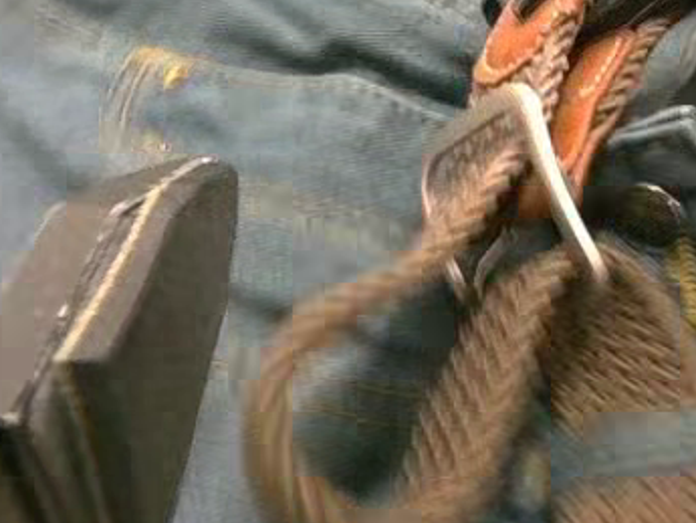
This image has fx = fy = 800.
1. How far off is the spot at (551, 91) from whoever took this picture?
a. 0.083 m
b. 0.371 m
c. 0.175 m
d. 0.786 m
c
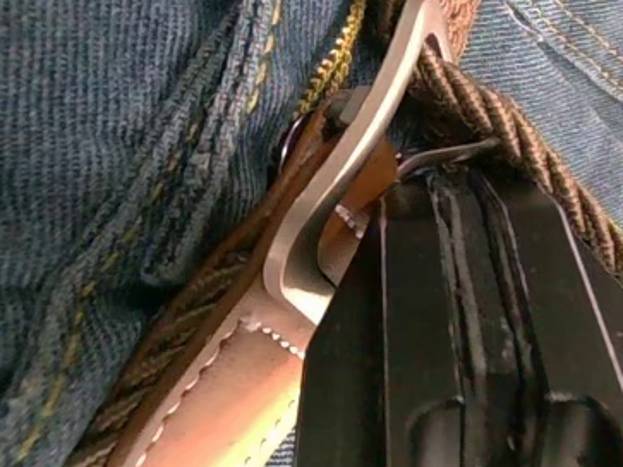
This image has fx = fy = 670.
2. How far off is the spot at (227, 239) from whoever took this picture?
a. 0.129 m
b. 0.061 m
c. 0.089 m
c
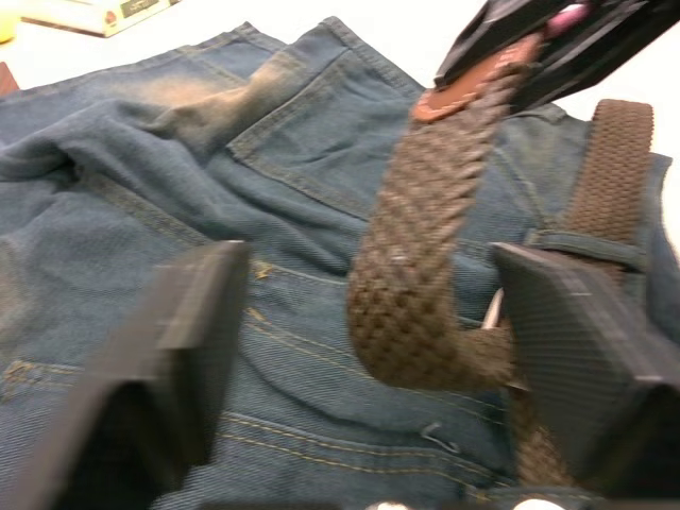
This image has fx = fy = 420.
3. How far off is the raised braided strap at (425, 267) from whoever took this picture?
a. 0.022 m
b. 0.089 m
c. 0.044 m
b
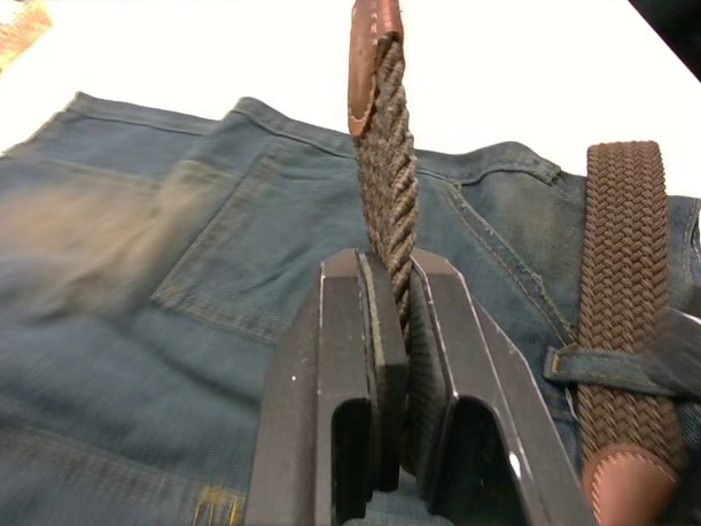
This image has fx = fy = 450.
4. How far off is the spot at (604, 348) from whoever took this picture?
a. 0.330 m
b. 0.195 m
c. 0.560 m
b
